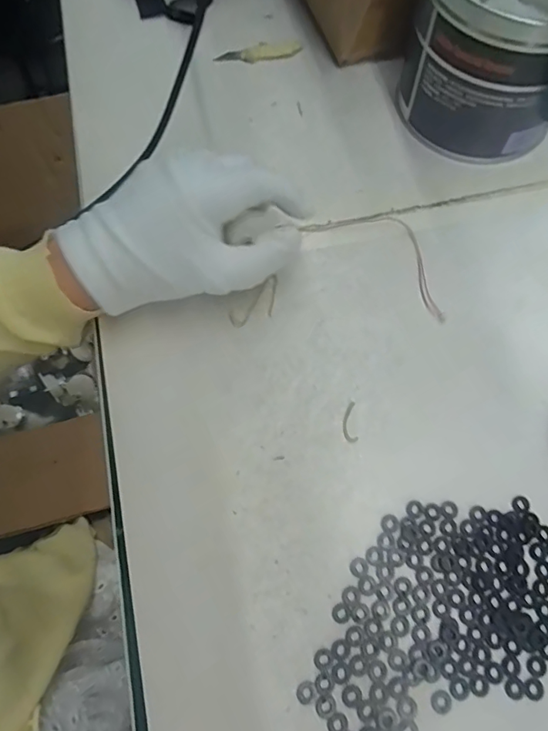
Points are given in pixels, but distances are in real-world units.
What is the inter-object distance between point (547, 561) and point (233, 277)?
0.25m

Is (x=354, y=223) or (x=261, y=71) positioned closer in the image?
(x=354, y=223)

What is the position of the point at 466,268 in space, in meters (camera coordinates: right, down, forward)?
(0.141, -0.069, 0.330)

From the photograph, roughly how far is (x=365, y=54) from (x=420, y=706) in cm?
47.5

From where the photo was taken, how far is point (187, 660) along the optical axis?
0.760 feet

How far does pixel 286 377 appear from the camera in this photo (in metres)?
0.30

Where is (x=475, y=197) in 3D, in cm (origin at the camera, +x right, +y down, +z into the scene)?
(15.7, -12.8, 35.5)

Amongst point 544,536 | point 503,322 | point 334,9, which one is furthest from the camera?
point 334,9

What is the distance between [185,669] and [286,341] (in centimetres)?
19.8

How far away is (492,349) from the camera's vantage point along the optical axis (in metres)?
0.30

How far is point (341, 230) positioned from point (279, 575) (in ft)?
0.79

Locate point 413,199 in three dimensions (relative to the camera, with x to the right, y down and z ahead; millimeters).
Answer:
(108, -125, 355)

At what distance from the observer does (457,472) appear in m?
0.27

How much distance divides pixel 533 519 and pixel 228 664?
19.1 centimetres

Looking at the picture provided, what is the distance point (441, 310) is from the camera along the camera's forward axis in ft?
1.03

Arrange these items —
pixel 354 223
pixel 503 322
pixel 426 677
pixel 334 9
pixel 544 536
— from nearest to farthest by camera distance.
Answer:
pixel 426 677
pixel 544 536
pixel 503 322
pixel 354 223
pixel 334 9

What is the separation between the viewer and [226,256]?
11.47 inches

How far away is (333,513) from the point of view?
26.5cm

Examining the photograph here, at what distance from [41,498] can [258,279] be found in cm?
33.7

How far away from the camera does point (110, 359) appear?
30.8 centimetres

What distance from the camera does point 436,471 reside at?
273 mm

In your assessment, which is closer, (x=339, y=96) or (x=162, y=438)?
(x=162, y=438)

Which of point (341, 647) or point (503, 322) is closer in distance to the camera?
point (341, 647)
